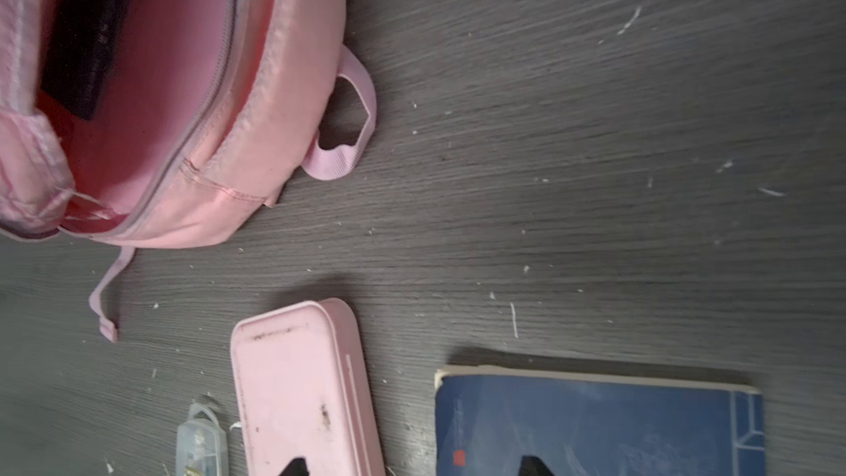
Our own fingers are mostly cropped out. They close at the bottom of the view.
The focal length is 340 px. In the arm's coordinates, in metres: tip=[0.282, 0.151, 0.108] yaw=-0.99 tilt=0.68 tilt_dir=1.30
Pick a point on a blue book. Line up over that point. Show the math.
Blue book: pixel (653, 448)
Spot straight below the gripper: (493, 392)
Gap right in the picture ≈ 0.066 m
Gap up in the picture ≈ -0.017 m
Picture right, in the arm's axes = (cos(yaw), sin(yaw)) = (cos(-0.99), sin(-0.99)) = (0.549, -0.836)
Picture up, in the arm's axes = (-sin(yaw), cos(yaw)) = (0.836, 0.549)
Move = gap right * picture right + gap up * picture up = 0.066 * (0.549, -0.836) + (-0.017) * (0.836, 0.549) = (0.022, -0.065) m
Goal = tip + move = (0.282, 0.151) + (0.022, -0.065) = (0.304, 0.086) m
Length of the move = sqrt(0.022^2 + (-0.065)^2) = 0.069 m
Lined up to begin with (within 0.02 m)? 0.069 >= 0.02, so no
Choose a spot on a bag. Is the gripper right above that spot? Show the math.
Bag: pixel (194, 142)
Spot straight below the gripper: (493, 392)
Gap right in the picture ≈ -0.136 m
Gap up in the picture ≈ 0.118 m
Picture right, in the arm's axes = (cos(yaw), sin(yaw)) = (cos(-0.99), sin(-0.99)) = (0.549, -0.836)
Picture up, in the arm's axes = (-sin(yaw), cos(yaw)) = (0.836, 0.549)
Move = gap right * picture right + gap up * picture up = -0.136 * (0.549, -0.836) + 0.118 * (0.836, 0.549) = (0.024, 0.178) m
Goal = tip + move = (0.282, 0.151) + (0.024, 0.178) = (0.306, 0.329) m
Length of the move = sqrt(0.024^2 + 0.178^2) = 0.180 m
Lined up (within 0.02 m)? 0.180 >= 0.02, so no
